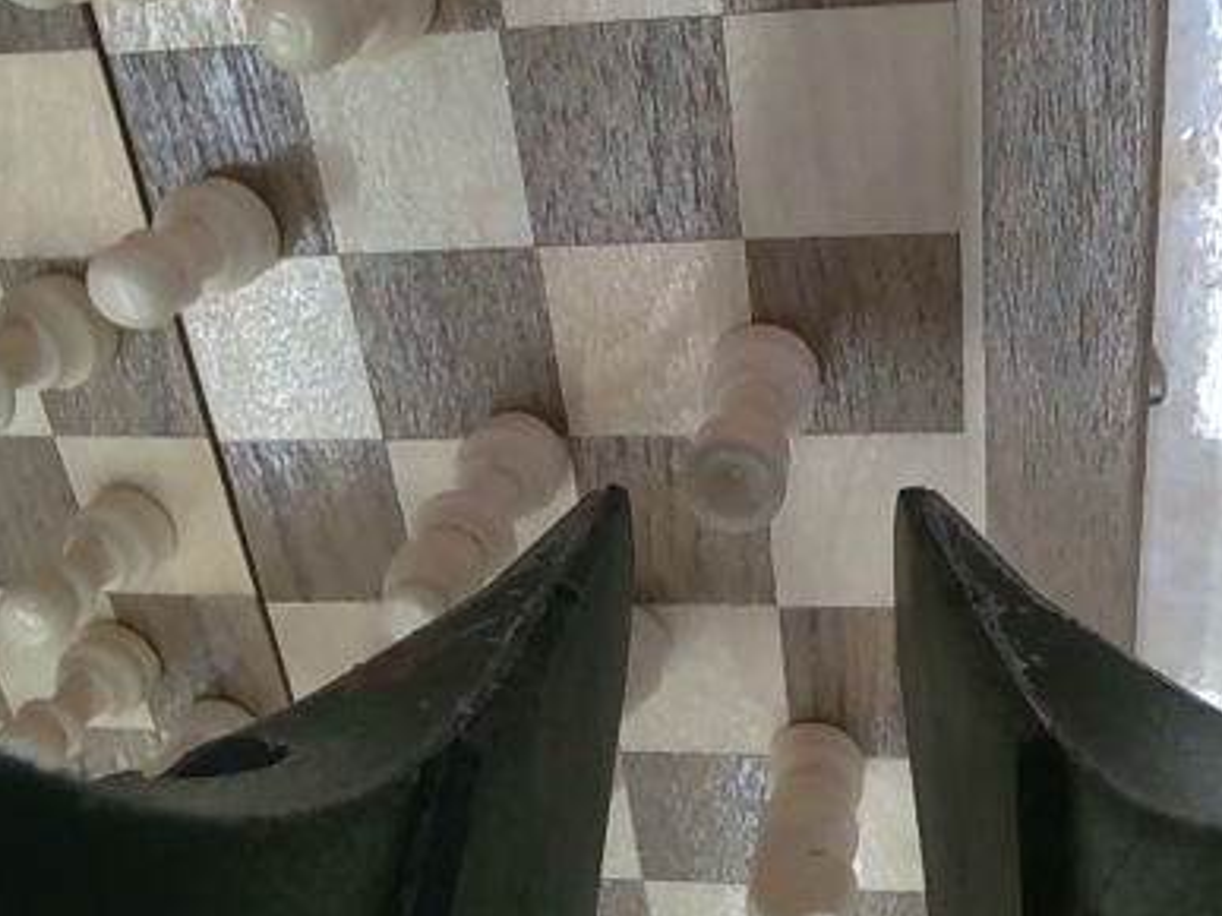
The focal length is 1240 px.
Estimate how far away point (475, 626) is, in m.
0.10
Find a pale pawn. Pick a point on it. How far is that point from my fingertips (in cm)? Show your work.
Where the fingertips would meet: at (764, 516), depth ~ 14.9 cm
Pale pawn: at (209, 241), depth ~ 16.6 cm
Forward = object depth - fingertip depth = 16.6 - 14.9 = 1.7 cm
Right of the fingertips ~ -7.5 cm
Down from the fingertips ~ -3.5 cm
Distance = sqrt(forward**2 + right**2 + down**2) = sqrt(1.7**2 + (-7.5)**2 + (-3.5)**2) = 8.4 cm
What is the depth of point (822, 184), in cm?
16.7
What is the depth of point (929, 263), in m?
0.17
